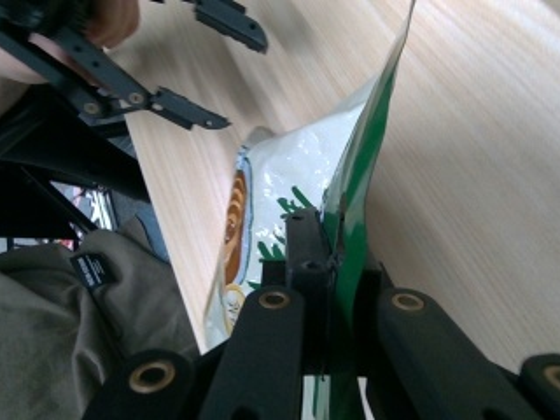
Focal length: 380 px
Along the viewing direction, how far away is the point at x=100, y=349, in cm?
29.4
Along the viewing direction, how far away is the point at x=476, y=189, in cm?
15.4
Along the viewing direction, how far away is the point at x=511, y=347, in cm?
14.0
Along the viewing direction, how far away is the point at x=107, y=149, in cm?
45.5
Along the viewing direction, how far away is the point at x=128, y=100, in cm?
18.6
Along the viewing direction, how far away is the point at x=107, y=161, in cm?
45.6
